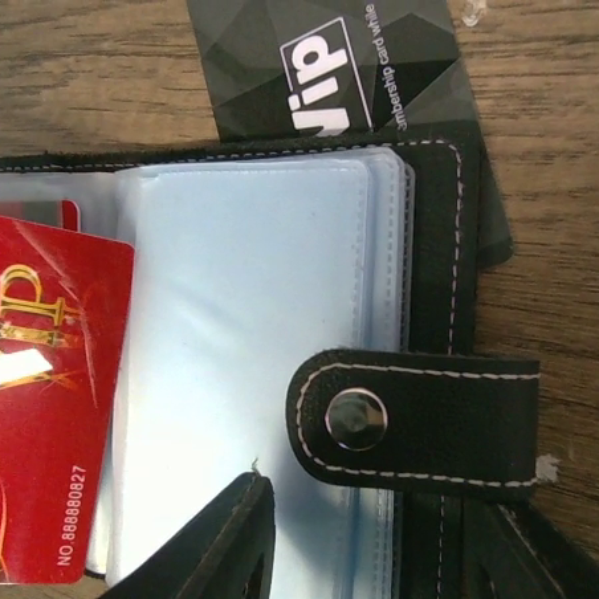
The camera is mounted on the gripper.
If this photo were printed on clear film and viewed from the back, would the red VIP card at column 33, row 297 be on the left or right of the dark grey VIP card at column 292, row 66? Right
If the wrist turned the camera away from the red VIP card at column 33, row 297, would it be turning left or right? Right
